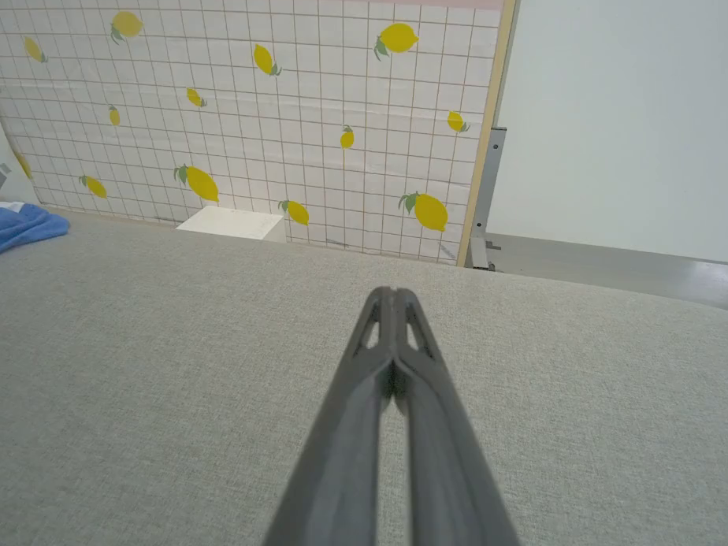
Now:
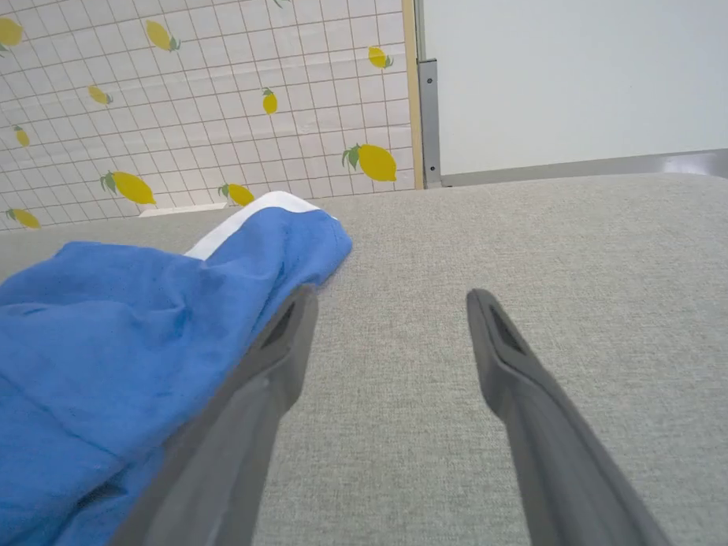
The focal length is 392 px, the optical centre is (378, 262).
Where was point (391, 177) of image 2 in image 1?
[440, 227]
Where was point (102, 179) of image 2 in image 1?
[176, 169]
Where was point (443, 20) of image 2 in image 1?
[521, 95]
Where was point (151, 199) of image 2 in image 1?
[215, 197]
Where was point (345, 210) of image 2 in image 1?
[415, 281]
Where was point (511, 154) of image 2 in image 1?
[556, 228]
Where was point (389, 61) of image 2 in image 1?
[465, 126]
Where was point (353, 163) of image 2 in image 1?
[408, 207]
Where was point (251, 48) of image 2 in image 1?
[343, 89]
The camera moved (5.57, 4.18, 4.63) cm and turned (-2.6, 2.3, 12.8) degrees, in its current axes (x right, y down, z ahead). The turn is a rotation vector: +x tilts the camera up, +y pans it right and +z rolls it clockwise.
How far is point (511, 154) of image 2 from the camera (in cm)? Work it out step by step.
Same point in image 1: (556, 228)
Lens distortion: small
Corrected for the turn = (556, 228) rotated by (2.6, -2.3, -12.8) degrees = (525, 174)
Shift in y = 174 - 154 = 20 px
Pixels from centre = 174 - 262 = -88 px
Depth = (focal length × move down - pixels from centre × move ahead) / shift = (392 × 4.18 - (-88) × 4.63) / 20 = (1638.56 - (-407.44)) / 20 = 2046 / 20 = 102.3 cm
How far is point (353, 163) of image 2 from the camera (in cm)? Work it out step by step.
Same point in image 1: (408, 207)
Lens distortion: small
Corrected for the turn = (408, 207) rotated by (2.6, -2.3, -12.8) degrees = (378, 185)
Shift in x = 378 - 353 = 25 px
Pixels from centre = 378 - 378 = 0 px
Depth = (focal length × move right - pixels from centre × move ahead) / shift = (392 × 5.57 - 0 × 4.63) / 25 = (2183.44 - 0) / 25 = 2183.44 / 25 = 87.3 cm
